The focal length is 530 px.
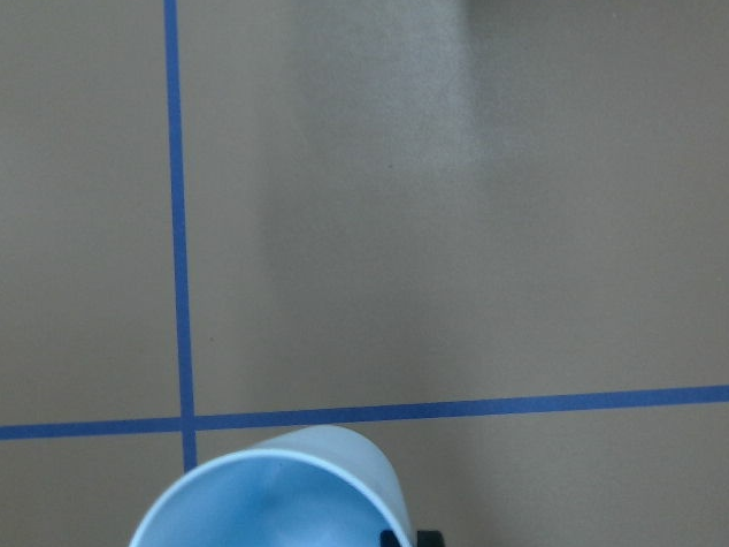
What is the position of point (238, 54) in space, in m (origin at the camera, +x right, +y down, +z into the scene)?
(-0.091, -0.158, 0.384)

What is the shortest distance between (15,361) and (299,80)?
0.966 feet

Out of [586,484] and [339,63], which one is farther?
[339,63]

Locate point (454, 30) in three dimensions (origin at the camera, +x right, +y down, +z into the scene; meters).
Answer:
(0.062, -0.166, 0.364)

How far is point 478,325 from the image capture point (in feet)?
1.146

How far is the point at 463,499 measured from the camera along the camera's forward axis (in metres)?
0.344

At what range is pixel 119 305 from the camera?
15.17 inches

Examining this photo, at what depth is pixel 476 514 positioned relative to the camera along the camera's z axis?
342 mm

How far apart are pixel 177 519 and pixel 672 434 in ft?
0.964

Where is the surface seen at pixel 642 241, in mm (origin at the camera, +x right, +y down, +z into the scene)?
(176, -20, 338)

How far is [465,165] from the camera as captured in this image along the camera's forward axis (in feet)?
1.171

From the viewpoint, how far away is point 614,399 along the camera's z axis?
335 millimetres

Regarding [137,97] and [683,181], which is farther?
[137,97]

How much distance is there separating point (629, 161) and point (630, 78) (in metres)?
0.055

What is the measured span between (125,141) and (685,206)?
1.270 ft

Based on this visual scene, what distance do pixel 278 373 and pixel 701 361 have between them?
0.270 m

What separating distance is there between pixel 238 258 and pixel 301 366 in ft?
0.288

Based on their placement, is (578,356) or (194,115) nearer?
(578,356)

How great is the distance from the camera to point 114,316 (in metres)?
0.385

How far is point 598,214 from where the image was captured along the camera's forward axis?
0.343 metres

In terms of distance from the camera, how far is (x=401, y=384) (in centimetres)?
35.4
